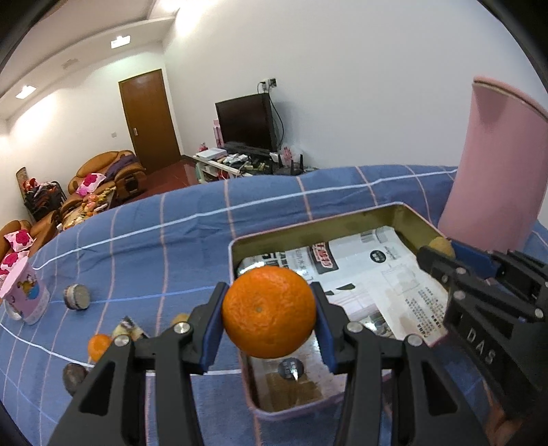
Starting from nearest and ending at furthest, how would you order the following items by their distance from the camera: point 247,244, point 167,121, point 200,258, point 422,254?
point 422,254 < point 247,244 < point 200,258 < point 167,121

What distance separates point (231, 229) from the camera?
23.8 centimetres

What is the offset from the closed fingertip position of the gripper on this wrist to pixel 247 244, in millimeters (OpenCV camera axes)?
(-19, -26, 68)

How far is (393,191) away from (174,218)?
28.5cm

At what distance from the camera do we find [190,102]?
253.6 centimetres

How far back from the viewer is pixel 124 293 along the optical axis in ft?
0.684

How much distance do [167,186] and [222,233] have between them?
10.134 feet

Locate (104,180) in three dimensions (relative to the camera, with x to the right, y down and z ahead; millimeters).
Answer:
(-2496, -823, 2424)

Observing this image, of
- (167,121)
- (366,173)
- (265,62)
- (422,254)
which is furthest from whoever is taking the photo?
(167,121)

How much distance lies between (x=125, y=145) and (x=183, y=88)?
1587 millimetres

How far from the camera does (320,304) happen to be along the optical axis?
9.6cm

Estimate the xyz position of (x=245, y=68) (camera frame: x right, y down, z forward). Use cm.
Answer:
(-19.6, -142.2, 138.1)

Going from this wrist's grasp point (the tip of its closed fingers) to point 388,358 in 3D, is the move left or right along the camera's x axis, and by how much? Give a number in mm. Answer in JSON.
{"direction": "right", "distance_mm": 47}

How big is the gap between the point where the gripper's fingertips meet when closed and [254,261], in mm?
82

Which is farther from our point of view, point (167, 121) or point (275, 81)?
point (167, 121)

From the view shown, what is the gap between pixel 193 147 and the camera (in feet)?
10.506

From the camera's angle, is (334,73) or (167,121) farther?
(167,121)

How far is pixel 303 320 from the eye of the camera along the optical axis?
0.088m

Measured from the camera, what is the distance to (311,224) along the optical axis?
20.2 cm

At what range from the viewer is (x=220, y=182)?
10.38 inches

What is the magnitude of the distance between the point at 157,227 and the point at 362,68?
1.146 m

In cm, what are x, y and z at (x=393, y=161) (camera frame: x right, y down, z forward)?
(64.3, -37.4, 88.6)

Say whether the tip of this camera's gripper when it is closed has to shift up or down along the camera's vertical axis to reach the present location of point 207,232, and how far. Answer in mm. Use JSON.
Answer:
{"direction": "up", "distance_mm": 37}

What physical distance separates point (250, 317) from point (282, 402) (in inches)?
3.42

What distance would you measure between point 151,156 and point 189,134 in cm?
105.5

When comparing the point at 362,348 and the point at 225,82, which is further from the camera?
the point at 225,82

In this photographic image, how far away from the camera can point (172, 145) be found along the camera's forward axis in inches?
145.27
